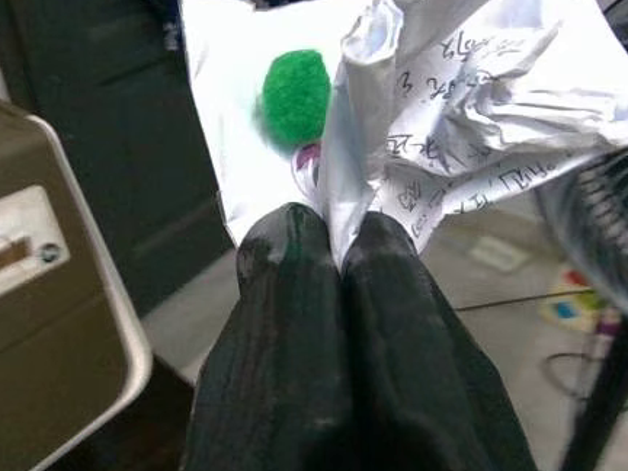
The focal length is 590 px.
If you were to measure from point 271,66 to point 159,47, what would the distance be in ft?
3.094

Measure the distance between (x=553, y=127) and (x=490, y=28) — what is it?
0.021m

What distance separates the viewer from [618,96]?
0.110 meters

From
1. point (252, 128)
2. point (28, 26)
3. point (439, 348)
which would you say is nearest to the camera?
point (439, 348)

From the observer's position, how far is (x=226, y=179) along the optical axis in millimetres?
113

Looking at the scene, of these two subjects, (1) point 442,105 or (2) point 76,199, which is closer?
(1) point 442,105

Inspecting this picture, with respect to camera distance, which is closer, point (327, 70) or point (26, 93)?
point (327, 70)

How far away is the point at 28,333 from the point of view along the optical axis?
0.350 metres

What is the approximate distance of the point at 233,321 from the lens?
0.072 m

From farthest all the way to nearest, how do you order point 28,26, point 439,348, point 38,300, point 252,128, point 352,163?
point 28,26 > point 38,300 > point 252,128 > point 352,163 > point 439,348

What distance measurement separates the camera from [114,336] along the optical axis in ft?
1.311

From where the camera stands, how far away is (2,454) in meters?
0.353

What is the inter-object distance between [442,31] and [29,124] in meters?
0.317

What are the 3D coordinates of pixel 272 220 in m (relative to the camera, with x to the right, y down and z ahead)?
(-0.007, -0.002, 0.096)

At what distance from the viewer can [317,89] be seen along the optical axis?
4.59 inches

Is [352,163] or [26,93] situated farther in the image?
[26,93]

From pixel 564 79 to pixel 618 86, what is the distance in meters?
0.011

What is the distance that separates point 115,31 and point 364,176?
92.6 centimetres

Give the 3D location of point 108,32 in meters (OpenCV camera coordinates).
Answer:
(-0.322, -0.317, 0.893)

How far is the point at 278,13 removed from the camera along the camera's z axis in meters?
0.129

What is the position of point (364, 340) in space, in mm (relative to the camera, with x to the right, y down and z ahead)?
(6, 12, 69)

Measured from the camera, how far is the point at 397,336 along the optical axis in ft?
0.220
